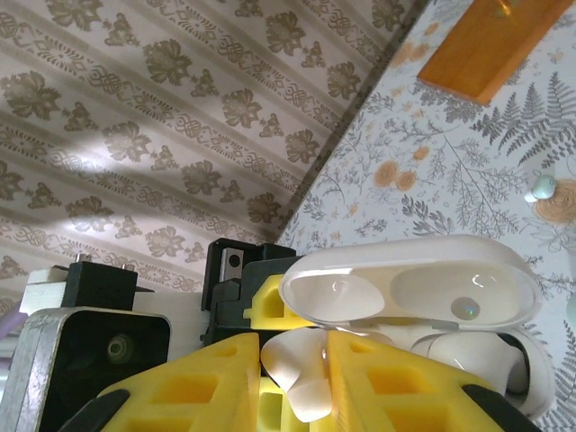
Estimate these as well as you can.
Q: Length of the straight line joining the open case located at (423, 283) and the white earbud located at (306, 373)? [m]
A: Best guess: 0.035 m.
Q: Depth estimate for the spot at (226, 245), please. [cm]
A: It's roughly 17.0 cm from the lens.
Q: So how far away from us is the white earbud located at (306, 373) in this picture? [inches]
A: Roughly 3.3 in.
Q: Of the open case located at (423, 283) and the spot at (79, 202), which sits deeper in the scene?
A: The spot at (79, 202), I'd say.
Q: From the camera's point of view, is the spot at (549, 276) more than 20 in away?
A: No.
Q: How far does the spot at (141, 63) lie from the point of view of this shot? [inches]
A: It's about 20.7 in away.
